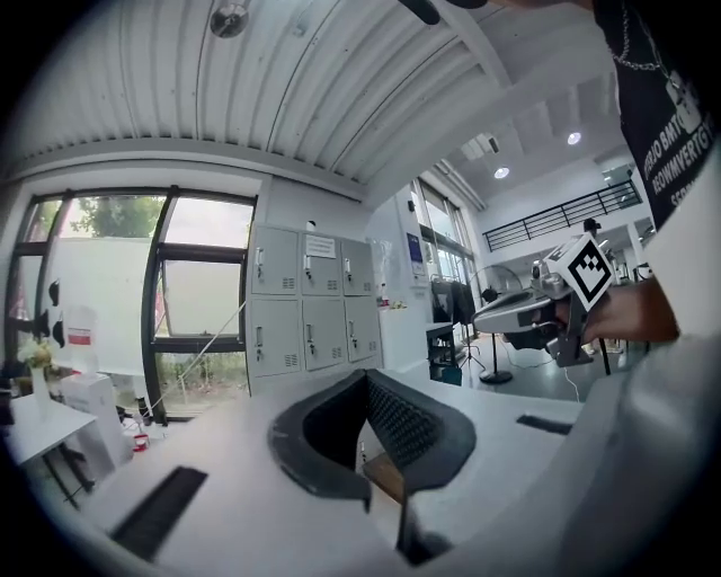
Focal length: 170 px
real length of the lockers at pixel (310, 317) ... 44.8 cm
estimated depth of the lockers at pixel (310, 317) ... 101.2 cm
